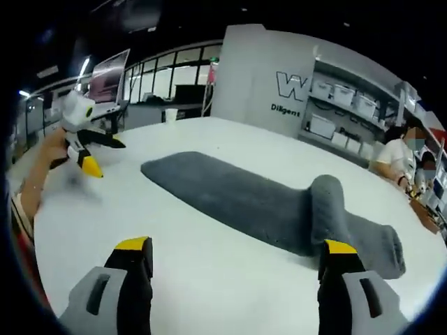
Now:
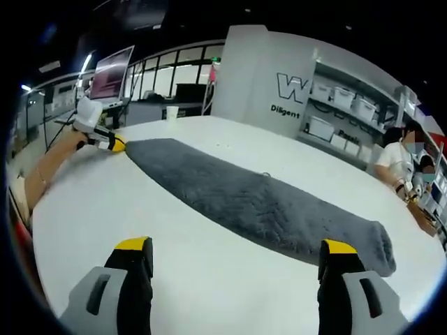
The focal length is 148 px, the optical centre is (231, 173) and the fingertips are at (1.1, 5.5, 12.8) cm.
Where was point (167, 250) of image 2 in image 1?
[168, 251]
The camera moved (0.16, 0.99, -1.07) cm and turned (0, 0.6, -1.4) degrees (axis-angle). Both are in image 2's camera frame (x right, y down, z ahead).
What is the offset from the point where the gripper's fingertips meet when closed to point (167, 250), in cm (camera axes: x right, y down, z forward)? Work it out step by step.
Match in image 1: (168, 251)
Lens distortion: too large to triangulate
Estimated depth ≈ 15.0 cm
Right of the camera ≈ -7.8 cm
Down from the camera ≈ 9.4 cm
Offset = (right, down, depth) - fingertips = (-7.8, 9.4, 15.0) - (1.1, 5.5, 12.8) = (-8.9, 3.9, 2.2) cm
Would closing now pinch that exact spot? no
